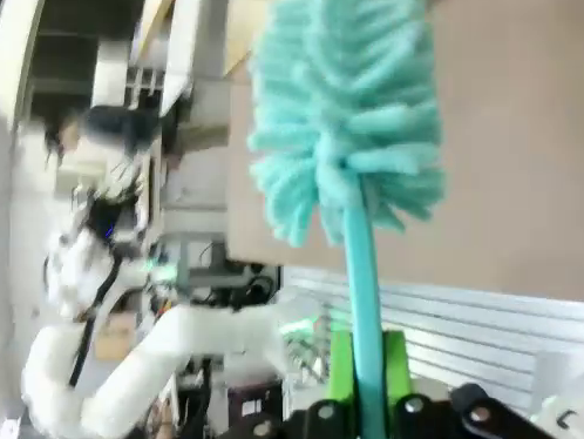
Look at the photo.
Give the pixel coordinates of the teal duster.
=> <345, 100>
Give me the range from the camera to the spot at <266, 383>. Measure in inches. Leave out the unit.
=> 94.4
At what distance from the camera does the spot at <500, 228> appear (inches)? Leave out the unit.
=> 17.4
